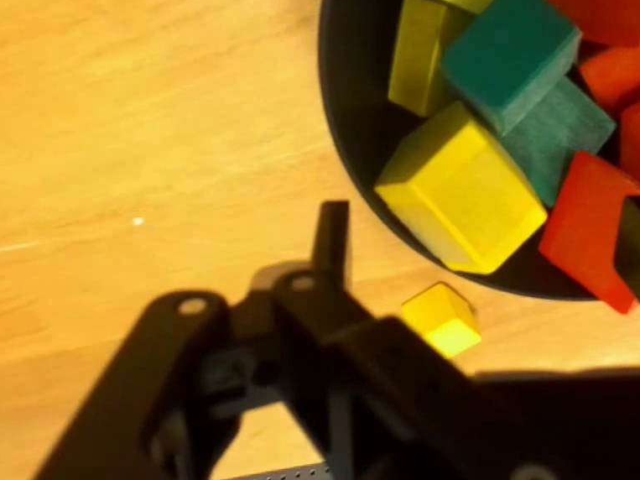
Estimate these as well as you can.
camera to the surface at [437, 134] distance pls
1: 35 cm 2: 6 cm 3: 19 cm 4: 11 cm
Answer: 3: 19 cm
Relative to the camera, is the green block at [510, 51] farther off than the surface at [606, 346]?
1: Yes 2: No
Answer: 2: No
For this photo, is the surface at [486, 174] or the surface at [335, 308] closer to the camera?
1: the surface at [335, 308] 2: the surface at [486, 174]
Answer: 1: the surface at [335, 308]
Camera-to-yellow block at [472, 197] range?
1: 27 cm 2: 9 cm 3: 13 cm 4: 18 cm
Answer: 4: 18 cm
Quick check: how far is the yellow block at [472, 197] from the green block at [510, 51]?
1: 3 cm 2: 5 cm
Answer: 2: 5 cm
